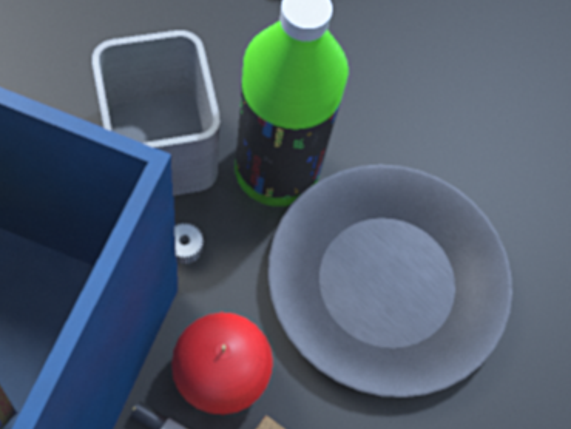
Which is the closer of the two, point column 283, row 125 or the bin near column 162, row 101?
Point column 283, row 125.

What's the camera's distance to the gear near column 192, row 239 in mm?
About 680 mm.

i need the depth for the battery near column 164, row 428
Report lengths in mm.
About 620 mm.

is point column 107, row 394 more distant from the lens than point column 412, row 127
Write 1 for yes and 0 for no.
0

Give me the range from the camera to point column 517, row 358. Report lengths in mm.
About 681 mm.

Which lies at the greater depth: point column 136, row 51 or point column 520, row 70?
Point column 520, row 70.

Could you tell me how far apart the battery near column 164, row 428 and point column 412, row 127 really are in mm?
About 326 mm.

